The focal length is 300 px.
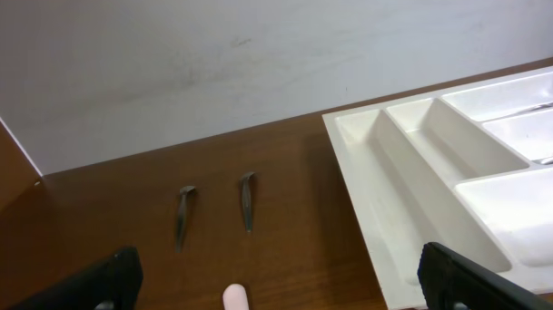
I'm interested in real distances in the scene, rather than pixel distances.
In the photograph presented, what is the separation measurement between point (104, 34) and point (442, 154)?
60.9cm

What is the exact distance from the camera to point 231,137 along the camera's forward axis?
2.015 ft

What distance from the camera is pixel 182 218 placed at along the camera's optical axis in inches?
15.93

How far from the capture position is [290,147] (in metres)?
0.518

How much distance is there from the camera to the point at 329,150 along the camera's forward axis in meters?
0.475

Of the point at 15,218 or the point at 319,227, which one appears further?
the point at 15,218

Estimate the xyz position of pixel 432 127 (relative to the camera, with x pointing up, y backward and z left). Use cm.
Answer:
(4.2, -43.8, -23.6)

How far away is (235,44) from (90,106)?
0.327m

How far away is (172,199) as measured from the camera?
45.8cm

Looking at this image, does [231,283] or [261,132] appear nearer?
[231,283]

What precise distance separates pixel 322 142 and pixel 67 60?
0.509 meters

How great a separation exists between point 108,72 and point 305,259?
0.529 m

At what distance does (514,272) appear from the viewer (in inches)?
7.49

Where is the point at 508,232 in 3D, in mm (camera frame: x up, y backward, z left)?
(-75, -275, -222)

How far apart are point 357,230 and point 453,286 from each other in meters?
0.249

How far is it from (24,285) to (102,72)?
387 millimetres

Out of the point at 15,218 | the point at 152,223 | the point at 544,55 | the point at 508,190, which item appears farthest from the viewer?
the point at 544,55

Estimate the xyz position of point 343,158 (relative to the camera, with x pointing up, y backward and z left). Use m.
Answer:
(-0.004, -0.346, -0.079)

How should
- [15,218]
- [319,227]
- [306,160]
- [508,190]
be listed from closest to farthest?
1. [508,190]
2. [319,227]
3. [306,160]
4. [15,218]

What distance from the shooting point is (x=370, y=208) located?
26.6 cm

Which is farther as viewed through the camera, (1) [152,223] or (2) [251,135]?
(2) [251,135]

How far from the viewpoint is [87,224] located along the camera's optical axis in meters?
0.457

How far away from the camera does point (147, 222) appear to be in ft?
1.390
